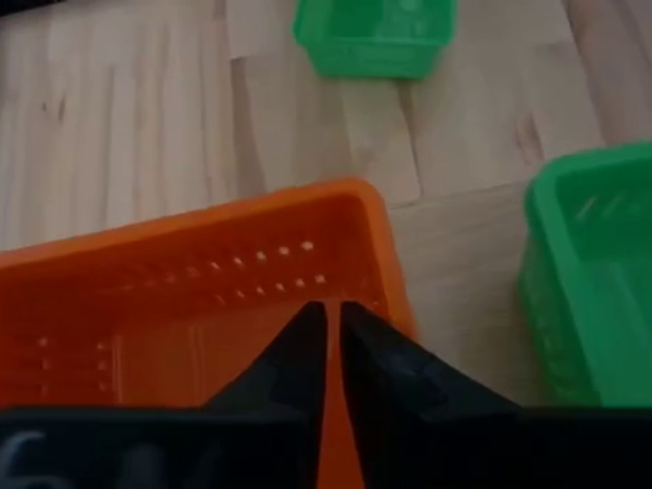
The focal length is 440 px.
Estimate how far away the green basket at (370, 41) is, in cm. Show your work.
True size ≈ 10.8 cm
Edge pixels: (296, 39), (451, 39)
Size in pixels = 451 − 296 = 155 px
Depth = focal length × true size / size in pixels = 440 × 10.8 / 155 = 30.7 cm
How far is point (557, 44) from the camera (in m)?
0.34
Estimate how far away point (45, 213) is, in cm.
37.2
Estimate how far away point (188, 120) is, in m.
0.38
